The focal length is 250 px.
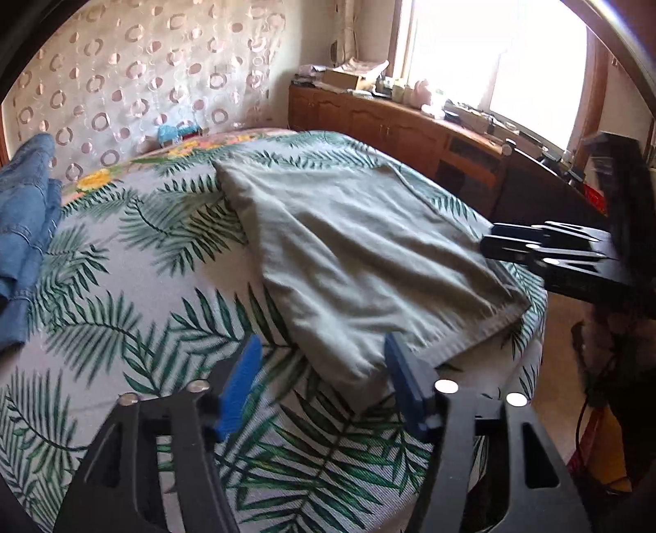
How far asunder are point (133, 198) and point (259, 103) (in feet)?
6.470

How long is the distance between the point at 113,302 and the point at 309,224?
16.5cm

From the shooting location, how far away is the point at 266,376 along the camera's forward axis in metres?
0.129

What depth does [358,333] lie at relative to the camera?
0.135 meters

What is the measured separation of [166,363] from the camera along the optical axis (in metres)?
0.122

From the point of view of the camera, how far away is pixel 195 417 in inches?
2.28

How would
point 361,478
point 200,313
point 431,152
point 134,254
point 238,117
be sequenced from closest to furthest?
point 361,478, point 200,313, point 134,254, point 431,152, point 238,117

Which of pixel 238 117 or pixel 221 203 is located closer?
pixel 221 203

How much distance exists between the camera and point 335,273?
0.549ft

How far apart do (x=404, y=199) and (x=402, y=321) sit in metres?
0.168

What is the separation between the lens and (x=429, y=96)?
3.764ft

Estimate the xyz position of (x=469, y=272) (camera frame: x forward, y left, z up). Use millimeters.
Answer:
(178, -118, 3)

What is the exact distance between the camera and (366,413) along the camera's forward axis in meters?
0.120

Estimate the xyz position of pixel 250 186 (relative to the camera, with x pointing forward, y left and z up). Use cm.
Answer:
(21.0, 6.3, 7.9)

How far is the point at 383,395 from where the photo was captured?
0.111 metres

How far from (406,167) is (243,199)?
26.2 cm

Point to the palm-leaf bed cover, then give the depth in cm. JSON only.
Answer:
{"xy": [135, 311], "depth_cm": 14.0}

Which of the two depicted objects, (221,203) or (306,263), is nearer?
(306,263)
